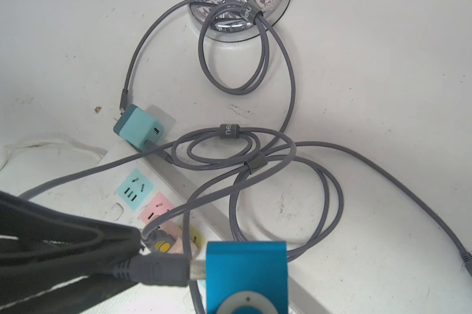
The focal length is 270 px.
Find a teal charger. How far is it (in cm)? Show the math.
Pixel: (138, 127)
Opposite edges: (130, 144), (152, 116)
Size in the image = √((152 - 130)² + (144 - 116)²) = 36 px
Physical size ≈ 4.2 cm
Distance = focal length × physical size / size in the image = 270 × 4.2 / 36 = 31.5 cm
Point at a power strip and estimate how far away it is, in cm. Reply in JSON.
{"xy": [306, 305], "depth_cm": 26.4}
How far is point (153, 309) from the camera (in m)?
0.29
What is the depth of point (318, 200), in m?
0.29
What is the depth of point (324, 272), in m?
0.27
